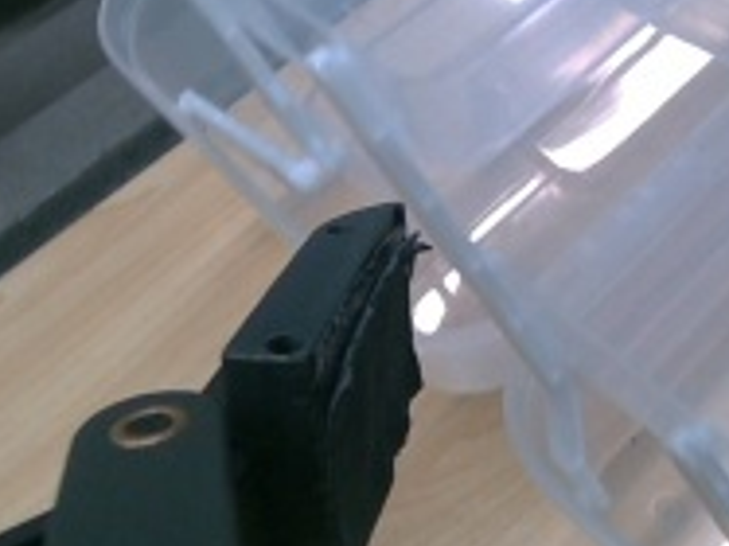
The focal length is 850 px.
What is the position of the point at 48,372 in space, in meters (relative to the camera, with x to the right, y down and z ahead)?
(-0.133, 0.042, 0.405)

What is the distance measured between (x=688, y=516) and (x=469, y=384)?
0.310 feet

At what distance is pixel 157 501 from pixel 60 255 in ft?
1.321

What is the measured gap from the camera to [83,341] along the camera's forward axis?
0.409 meters

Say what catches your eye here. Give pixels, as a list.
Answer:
- box (688, 103)

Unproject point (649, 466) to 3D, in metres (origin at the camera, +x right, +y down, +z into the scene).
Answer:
(0.099, 0.068, 0.287)

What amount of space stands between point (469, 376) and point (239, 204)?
157 millimetres

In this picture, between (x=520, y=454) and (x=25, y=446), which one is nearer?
(x=520, y=454)

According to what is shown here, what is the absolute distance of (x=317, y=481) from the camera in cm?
7.6

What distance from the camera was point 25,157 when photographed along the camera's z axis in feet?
4.925

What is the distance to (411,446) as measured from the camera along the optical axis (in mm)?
325

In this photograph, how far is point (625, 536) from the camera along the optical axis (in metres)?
0.277

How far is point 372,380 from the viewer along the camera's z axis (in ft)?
0.286

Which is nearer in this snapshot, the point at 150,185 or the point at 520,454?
the point at 520,454

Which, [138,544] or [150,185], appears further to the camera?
[150,185]

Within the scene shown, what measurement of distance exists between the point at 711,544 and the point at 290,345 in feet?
0.783

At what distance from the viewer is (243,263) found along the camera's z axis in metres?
0.403

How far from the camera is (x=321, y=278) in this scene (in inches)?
3.43
